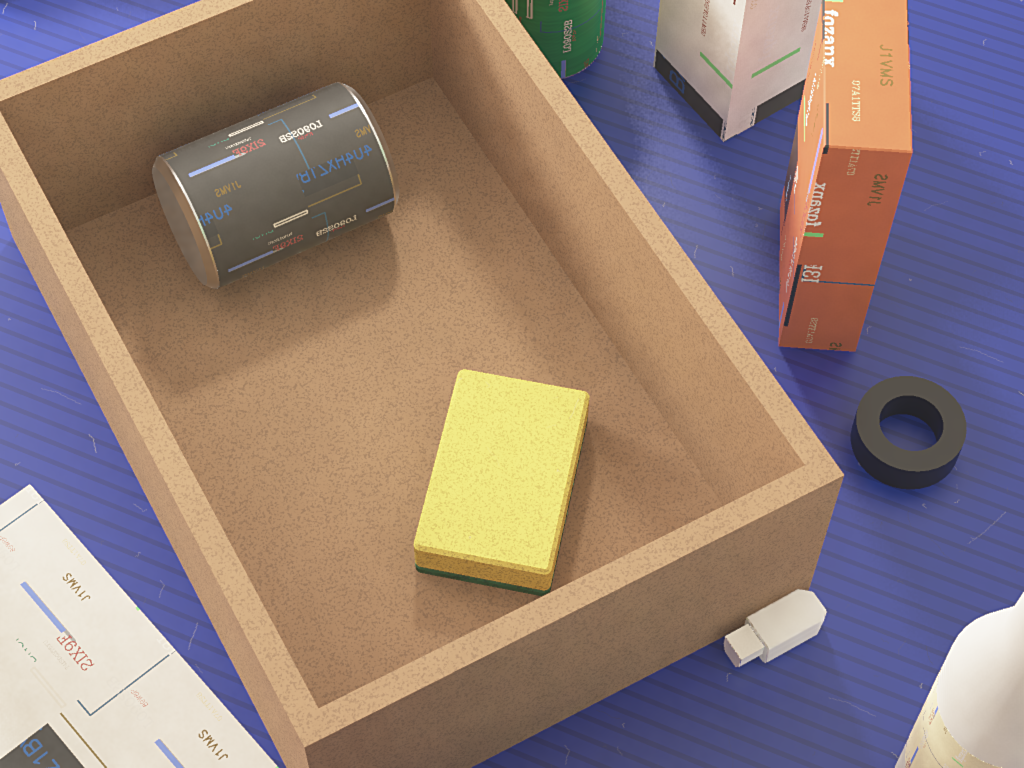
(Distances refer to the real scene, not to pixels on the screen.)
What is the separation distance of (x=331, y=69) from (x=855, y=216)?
1.007ft

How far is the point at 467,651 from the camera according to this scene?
846mm

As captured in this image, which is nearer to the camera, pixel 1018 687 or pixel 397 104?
pixel 1018 687

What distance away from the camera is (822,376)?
1056 mm

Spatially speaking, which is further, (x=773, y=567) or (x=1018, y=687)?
(x=773, y=567)

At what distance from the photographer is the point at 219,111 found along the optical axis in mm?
1081

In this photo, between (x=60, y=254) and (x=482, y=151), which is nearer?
(x=60, y=254)

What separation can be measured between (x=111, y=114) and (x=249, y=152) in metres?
0.075

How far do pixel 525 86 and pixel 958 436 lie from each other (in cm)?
27.6

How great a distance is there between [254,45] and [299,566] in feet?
0.889

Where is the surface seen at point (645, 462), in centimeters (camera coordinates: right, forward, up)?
(6.7, 102.6, -3.9)

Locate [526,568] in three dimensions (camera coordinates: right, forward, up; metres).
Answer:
(0.007, 0.966, -0.087)

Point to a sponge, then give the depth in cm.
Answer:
[502,483], 98.8 cm

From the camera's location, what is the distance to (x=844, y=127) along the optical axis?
924mm

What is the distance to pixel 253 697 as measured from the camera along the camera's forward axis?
946mm

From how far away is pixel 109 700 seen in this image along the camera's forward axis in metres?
0.961

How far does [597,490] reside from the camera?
1017 mm

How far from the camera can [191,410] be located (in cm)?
103.9
